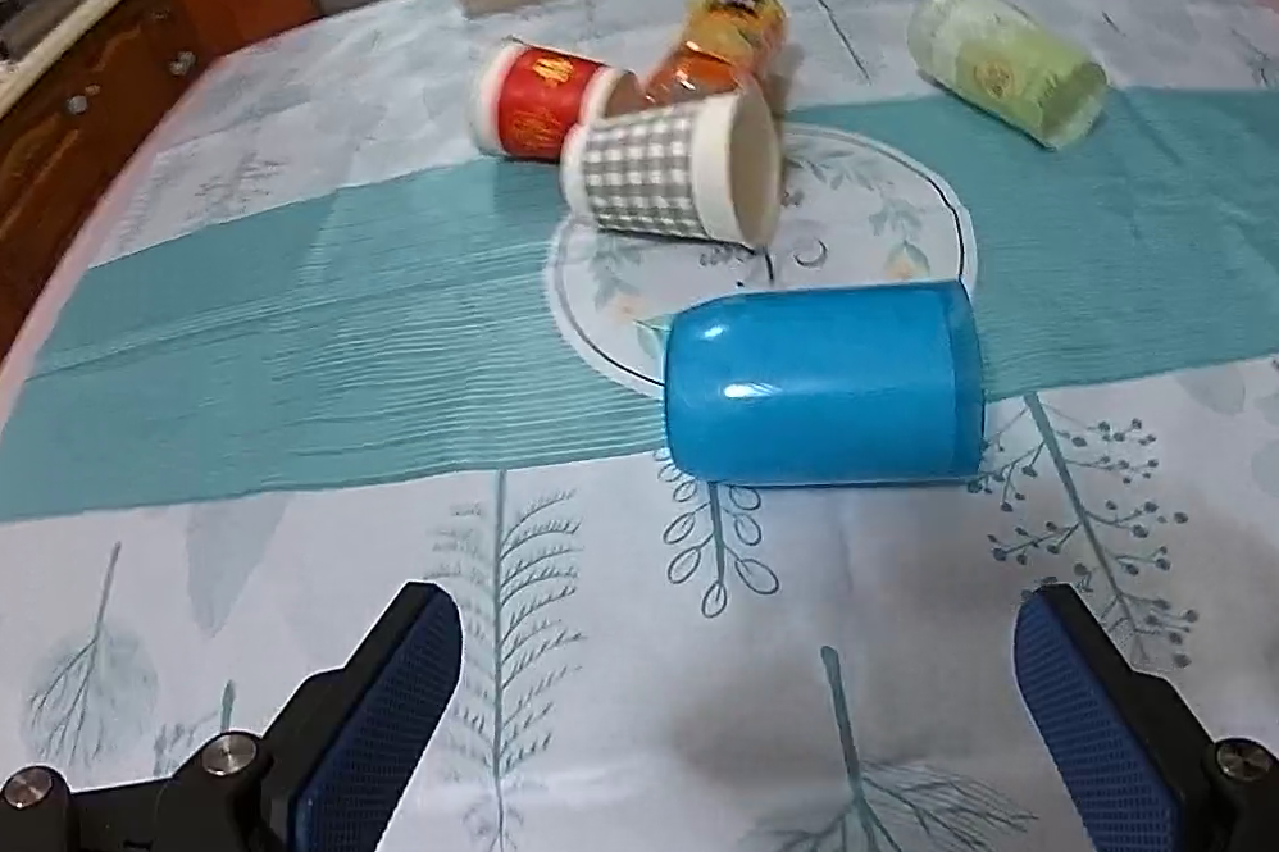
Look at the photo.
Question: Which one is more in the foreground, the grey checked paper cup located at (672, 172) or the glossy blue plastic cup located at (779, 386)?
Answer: glossy blue plastic cup

